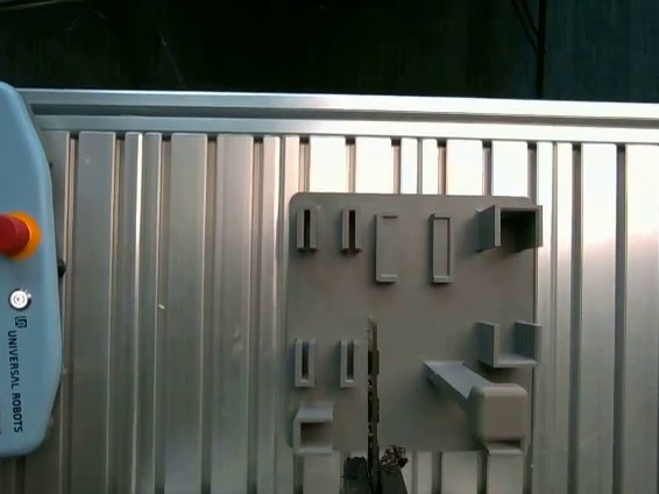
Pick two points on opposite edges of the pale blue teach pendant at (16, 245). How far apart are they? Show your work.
Actual span: about 28.5 cm
Opposite edges: (16, 91), (16, 454)
Span in the image = 454 - 91 = 363 px
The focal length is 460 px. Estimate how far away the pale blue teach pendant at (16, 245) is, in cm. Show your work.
Depth = focal length * actual span / span in the image = 460 * 28.5 / 363 = 36.1 cm
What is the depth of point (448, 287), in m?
0.390
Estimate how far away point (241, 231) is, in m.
0.393
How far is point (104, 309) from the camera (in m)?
0.390
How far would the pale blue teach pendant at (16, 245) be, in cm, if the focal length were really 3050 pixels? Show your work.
Depth = focal length * actual span / span in the image = 3050 * 28.5 / 363 = 239.5 cm
